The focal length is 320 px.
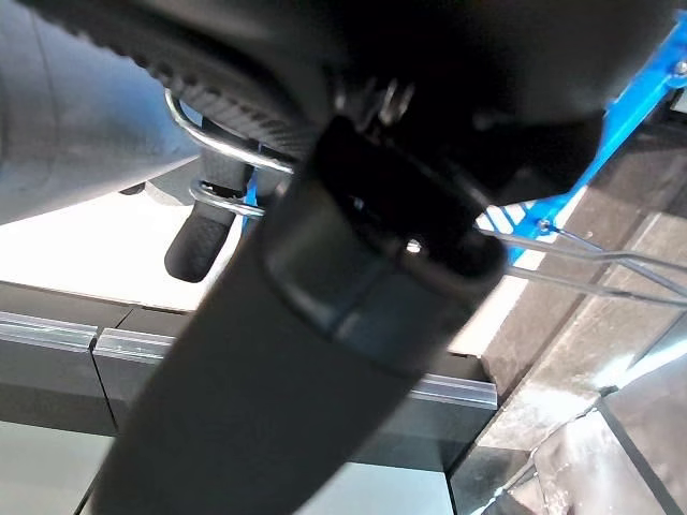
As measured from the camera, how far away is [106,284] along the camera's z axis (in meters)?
0.652

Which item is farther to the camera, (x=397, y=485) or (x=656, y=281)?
(x=397, y=485)

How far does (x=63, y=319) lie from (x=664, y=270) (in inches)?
40.52

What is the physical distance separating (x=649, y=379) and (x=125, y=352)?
93.7cm

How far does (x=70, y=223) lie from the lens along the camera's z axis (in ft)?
1.895

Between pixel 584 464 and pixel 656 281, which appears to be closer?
pixel 656 281

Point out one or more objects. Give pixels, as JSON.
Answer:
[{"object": "wire handle", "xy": [214, 145]}]

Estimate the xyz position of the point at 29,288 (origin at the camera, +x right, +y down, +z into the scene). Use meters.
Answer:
(-0.667, 0.033, 0.667)

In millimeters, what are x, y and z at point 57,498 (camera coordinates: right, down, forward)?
(-567, 444, 610)

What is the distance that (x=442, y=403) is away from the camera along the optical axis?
64.8cm

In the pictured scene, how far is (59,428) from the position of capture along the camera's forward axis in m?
0.712

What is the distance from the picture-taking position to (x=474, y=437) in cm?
71.4

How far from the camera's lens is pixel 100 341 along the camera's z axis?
1.972 feet

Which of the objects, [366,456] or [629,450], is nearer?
[629,450]

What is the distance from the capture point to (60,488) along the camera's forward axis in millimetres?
625

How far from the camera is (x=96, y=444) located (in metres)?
0.703

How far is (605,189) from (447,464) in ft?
2.231

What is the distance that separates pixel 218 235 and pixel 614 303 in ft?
1.915
